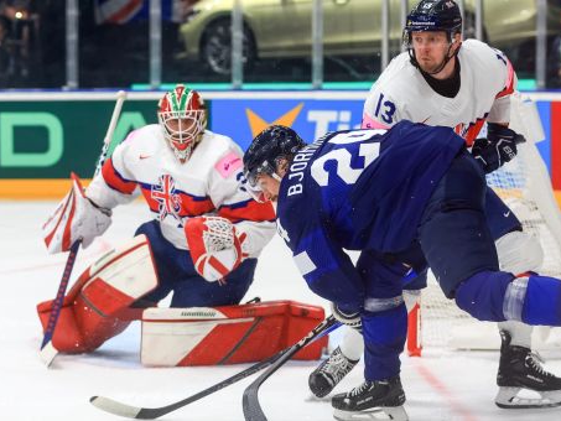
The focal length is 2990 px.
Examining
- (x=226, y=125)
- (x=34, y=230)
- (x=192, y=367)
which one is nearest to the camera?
(x=192, y=367)

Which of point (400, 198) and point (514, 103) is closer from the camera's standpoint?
point (400, 198)

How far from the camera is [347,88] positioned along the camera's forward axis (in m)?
19.1

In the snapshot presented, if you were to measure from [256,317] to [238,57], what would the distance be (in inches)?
422

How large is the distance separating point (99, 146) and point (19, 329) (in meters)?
8.77

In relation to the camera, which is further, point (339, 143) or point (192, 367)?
point (192, 367)

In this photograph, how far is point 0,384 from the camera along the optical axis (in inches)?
344

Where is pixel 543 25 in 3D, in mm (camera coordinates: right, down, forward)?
(1606, -1133, 18294)

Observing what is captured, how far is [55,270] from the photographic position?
13.5 metres

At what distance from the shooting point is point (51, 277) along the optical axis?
13.0 metres

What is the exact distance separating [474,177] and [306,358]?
85.0 inches

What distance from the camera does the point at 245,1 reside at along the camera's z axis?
1983 cm

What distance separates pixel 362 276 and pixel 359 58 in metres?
12.0

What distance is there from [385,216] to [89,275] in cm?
254

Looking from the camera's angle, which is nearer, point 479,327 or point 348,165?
point 348,165

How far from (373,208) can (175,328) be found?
1.95 meters

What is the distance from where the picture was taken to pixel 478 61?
27.8 feet

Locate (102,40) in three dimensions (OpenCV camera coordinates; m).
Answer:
(-1.20, -1.14, 20.13)

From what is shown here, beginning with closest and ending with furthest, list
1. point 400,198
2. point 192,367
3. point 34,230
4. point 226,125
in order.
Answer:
1. point 400,198
2. point 192,367
3. point 34,230
4. point 226,125

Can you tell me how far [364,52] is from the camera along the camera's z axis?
19354mm

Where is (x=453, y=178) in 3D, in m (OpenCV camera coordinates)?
(0.41, -0.08, 7.12)

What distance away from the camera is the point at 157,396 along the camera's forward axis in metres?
8.36

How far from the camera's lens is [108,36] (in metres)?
20.1
